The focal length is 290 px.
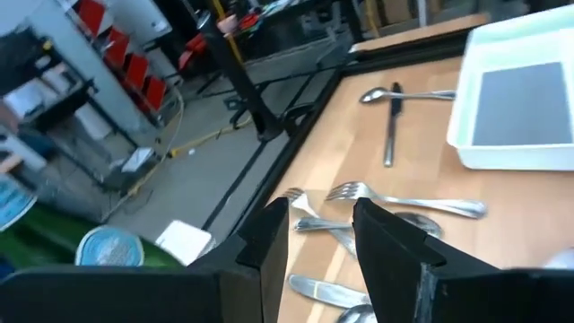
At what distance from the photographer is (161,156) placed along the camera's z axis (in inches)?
134.74

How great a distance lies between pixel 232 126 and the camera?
314.6 centimetres

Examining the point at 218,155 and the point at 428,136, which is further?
the point at 218,155

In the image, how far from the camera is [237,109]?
3.404 m

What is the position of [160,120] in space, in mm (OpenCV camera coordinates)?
(-1804, -619, 4066)

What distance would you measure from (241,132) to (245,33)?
3.166 feet

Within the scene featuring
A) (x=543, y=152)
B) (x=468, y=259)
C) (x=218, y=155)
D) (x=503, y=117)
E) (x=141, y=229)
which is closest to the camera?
(x=468, y=259)

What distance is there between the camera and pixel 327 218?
0.392 metres

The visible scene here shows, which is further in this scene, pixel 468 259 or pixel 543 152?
pixel 543 152

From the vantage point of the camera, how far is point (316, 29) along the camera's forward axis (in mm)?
3253

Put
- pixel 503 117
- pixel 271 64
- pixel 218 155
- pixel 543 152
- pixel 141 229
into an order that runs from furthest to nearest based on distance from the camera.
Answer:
1. pixel 271 64
2. pixel 218 155
3. pixel 141 229
4. pixel 503 117
5. pixel 543 152

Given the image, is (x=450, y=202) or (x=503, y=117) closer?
(x=450, y=202)

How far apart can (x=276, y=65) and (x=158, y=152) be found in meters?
1.877

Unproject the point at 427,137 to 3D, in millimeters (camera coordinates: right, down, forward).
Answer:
(201, -39, 421)

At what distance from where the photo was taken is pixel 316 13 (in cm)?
300.0

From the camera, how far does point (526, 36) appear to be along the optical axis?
1.385 feet

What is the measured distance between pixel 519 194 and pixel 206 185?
2387mm

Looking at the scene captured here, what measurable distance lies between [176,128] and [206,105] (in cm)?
52.3

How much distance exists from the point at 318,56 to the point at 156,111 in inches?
90.33

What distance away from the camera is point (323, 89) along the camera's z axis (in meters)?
0.646

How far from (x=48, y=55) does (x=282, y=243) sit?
11.959 ft

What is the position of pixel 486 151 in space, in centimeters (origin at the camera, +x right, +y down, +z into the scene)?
(21.2, -1.5, 30.9)

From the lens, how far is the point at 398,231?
0.078m
